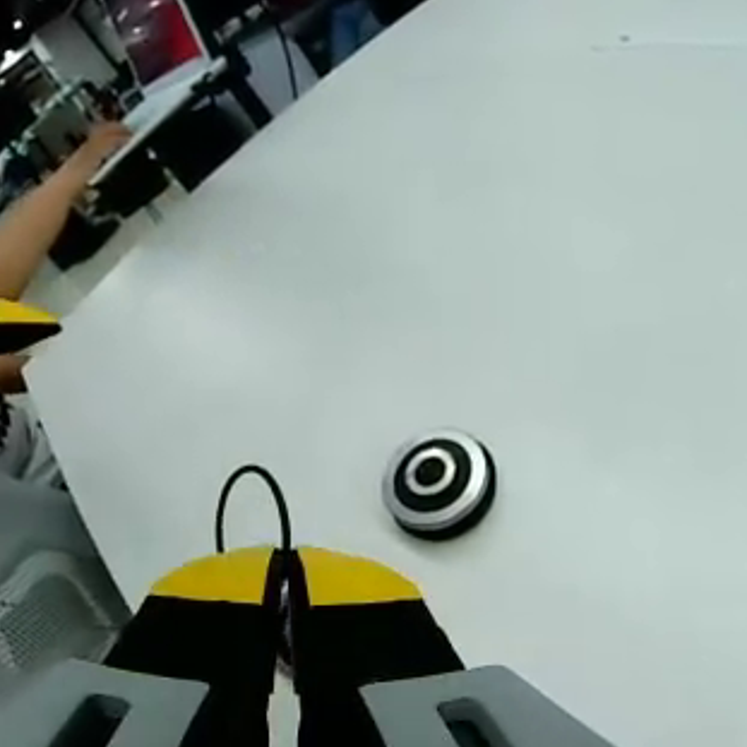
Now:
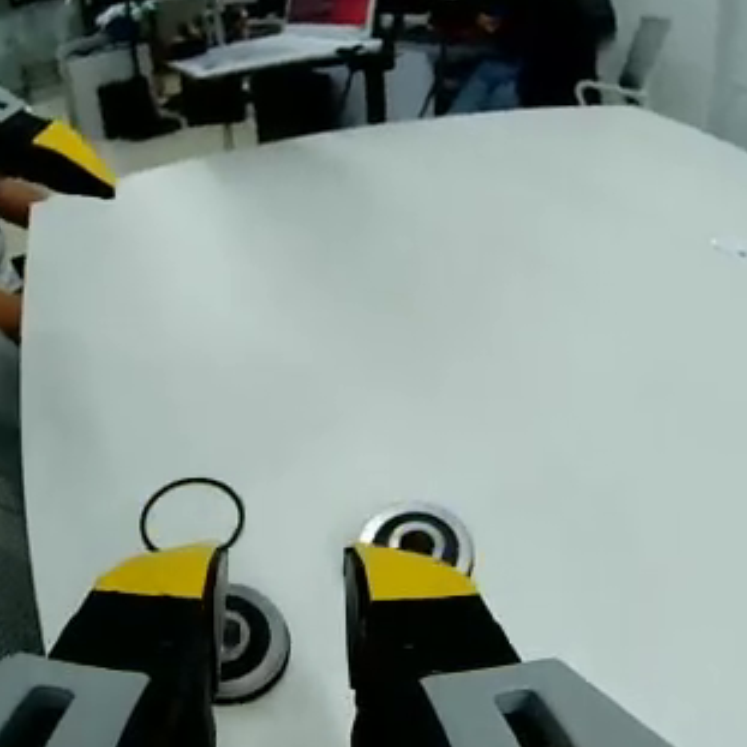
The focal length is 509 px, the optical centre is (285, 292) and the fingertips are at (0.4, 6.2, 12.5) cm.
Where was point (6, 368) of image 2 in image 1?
[69, 513]
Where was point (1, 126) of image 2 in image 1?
out of view
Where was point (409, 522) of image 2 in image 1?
[422, 452]
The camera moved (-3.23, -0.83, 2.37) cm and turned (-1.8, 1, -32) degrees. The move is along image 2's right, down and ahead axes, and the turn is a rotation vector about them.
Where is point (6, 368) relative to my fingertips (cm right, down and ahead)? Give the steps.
Match in image 1: (69, 513)
Lens distortion: too large to triangulate
Estimated depth ≈ 28.6 cm
Right of the camera ≈ -17.7 cm
Down from the camera ≈ 4.8 cm
From the fingertips = (right, down, depth) - fingertips = (-17.7, 4.8, 28.6) - (0.4, 6.2, 12.5) = (-18.1, -1.4, 16.1) cm
Between the fingers? no
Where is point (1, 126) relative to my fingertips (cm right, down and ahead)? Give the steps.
Match in image 1: out of view, so can't triangulate
Estimated depth ≈ 20.2 cm
Right of the camera ≈ -13.2 cm
Down from the camera ≈ -7.8 cm
From the fingertips = (right, down, depth) - fingertips = (-13.2, -7.8, 20.2) - (0.4, 6.2, 12.5) = (-13.6, -14.0, 7.7) cm
Between the fingers? no
